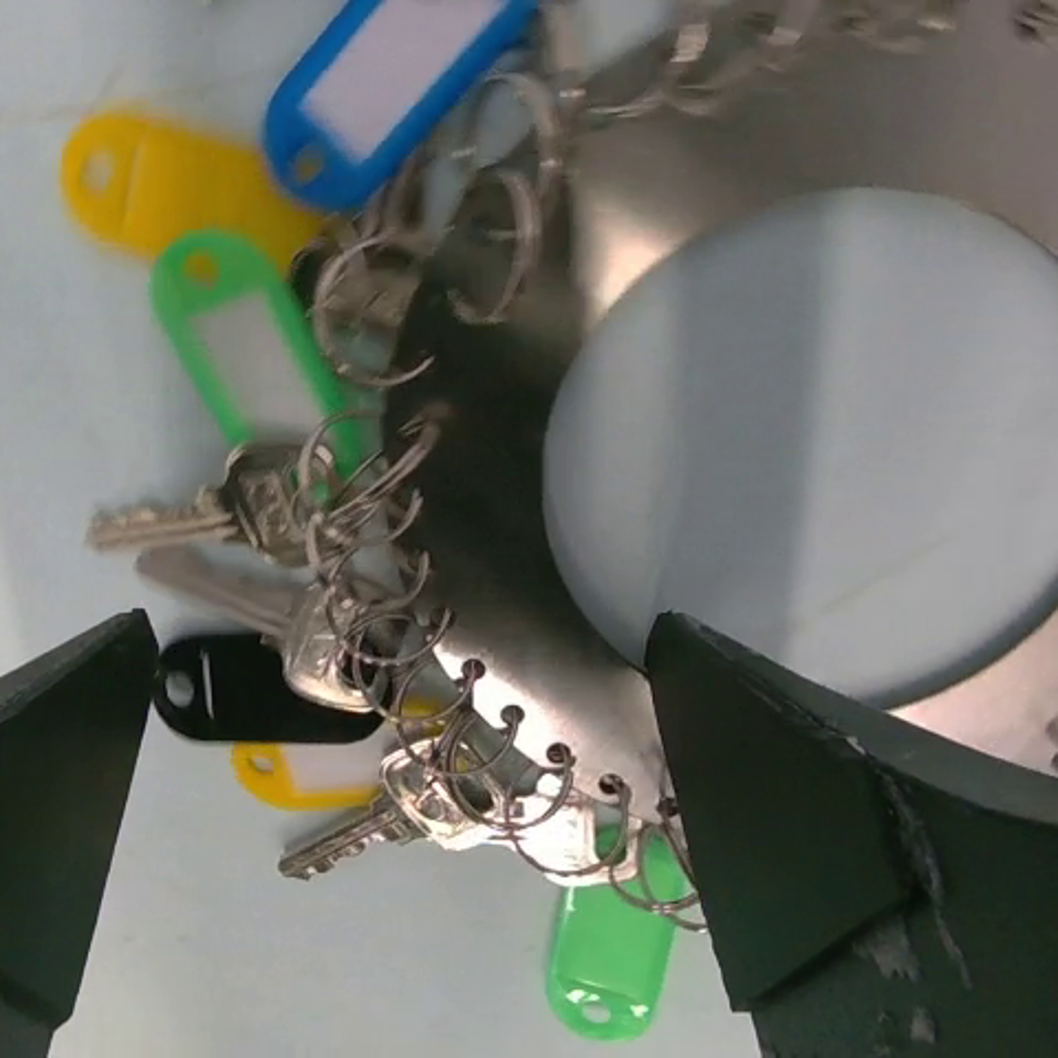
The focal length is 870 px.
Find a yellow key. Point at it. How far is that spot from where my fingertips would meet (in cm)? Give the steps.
Where the fingertips would meet: pixel (399, 631), depth ≈ 14.9 cm
Yellow key: pixel (148, 181), depth ≈ 15.7 cm
Forward = object depth - fingertip depth = 15.7 - 14.9 = 0.8 cm
Right of the fingertips ≈ -4.6 cm
Down from the fingertips ≈ -8.1 cm
Distance = √(forward² + right² + down²) = √(0.8² + (-4.6)² + (-8.1)²) = 9.3 cm
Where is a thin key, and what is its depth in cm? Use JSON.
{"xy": [380, 825], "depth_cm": 18.6}
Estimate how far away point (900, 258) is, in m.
0.14
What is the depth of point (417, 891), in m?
0.20
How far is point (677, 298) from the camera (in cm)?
14.7
